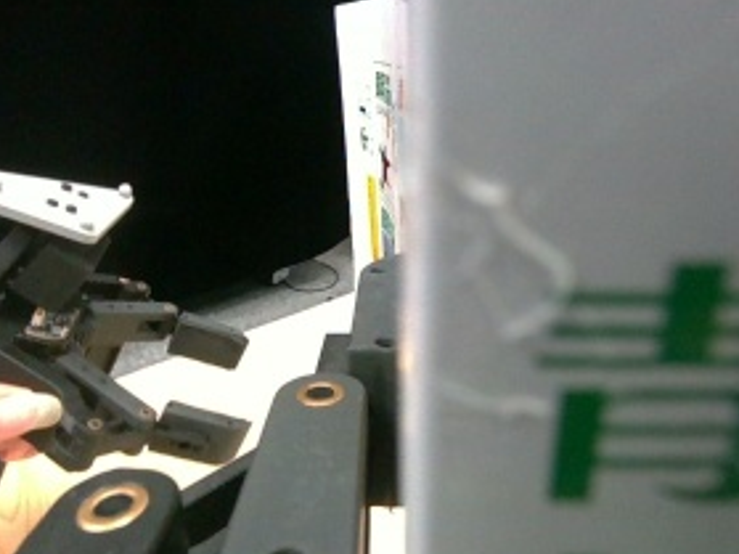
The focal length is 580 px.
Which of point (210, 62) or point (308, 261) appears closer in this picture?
point (210, 62)

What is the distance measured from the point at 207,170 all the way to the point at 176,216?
13.6 centimetres

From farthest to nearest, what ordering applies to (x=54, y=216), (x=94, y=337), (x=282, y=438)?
(x=94, y=337) > (x=54, y=216) > (x=282, y=438)

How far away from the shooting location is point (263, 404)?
1.374 feet

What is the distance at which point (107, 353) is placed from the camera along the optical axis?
301 millimetres

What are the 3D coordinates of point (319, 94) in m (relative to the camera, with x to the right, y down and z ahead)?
(-0.129, -0.479, 1.507)

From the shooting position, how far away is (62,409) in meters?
0.23

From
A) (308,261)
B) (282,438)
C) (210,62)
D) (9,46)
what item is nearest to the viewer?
(282,438)

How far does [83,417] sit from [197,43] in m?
1.21

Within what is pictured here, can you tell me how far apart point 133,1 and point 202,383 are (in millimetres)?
1008

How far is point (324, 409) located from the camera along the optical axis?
0.08 meters

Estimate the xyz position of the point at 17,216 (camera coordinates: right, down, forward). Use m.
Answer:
(-0.139, -0.024, 0.236)

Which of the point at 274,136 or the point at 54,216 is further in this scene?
the point at 274,136

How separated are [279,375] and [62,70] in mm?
994

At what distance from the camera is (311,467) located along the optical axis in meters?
0.07

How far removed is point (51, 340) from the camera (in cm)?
24.4

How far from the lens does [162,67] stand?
125.2cm

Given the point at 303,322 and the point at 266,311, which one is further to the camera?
the point at 266,311

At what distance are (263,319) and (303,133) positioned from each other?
53.4 cm

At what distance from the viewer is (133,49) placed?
120.0 cm

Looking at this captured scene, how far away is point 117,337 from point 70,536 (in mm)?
252

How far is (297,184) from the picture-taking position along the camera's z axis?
161.8cm

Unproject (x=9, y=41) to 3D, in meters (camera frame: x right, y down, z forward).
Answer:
(-0.652, -0.429, 1.076)
